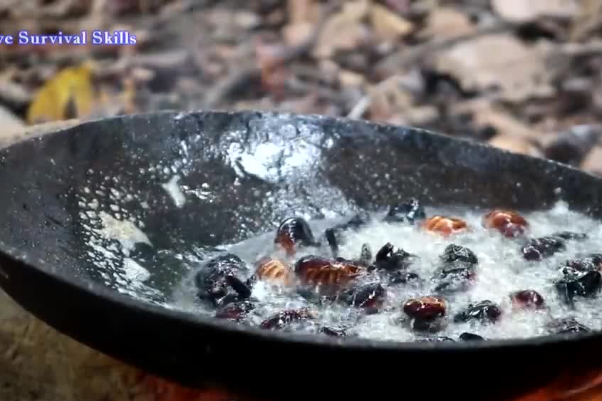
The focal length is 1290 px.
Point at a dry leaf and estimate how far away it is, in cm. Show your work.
Pixel: (498, 68)
Edge pixels: (437, 55), (548, 77)
Span in pixels = √((548 - 437)² + (77 - 55)²) = 113 px
Actual span ≈ 8.3 cm
Distance from the camera = focal length × actual span / span in pixels = 1290 × 8.3 / 113 = 94.8 cm
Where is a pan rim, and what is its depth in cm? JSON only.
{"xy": [319, 340], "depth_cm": 39.3}
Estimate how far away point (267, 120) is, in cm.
58.9
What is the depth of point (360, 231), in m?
0.551
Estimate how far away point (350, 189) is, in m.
0.587
